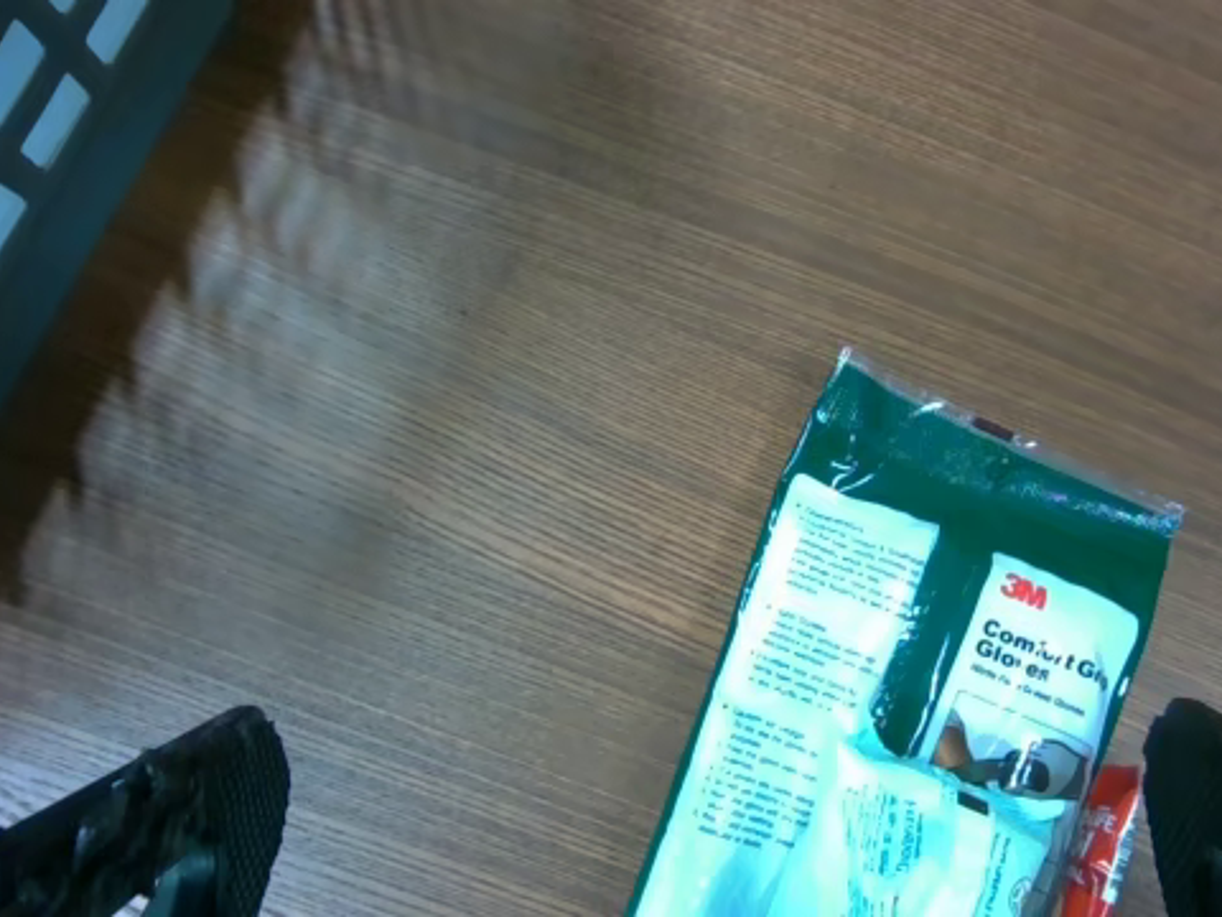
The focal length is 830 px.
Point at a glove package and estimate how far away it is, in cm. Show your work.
Position in the image: (945, 689)
Endpoints: (728, 631), (1100, 763)
Size in the image = √((1100 - 728)² + (763 - 631)²) = 395 px
Physical size ≈ 12.8 cm
Depth = focal length · physical size / size in the image = 830 · 12.8 / 395 = 26.9 cm
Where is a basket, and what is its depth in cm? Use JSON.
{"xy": [3, 154], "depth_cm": 23.1}
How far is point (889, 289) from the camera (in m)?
0.303
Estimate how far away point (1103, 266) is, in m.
0.312
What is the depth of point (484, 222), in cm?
29.4
